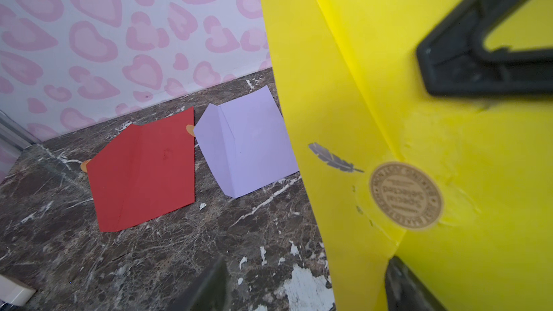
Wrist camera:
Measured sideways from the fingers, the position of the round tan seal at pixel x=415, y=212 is 4 cm to the right.
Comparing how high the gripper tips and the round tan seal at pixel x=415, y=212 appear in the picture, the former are lower.
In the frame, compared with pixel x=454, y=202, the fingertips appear lower.
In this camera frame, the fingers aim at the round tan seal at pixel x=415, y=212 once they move up.
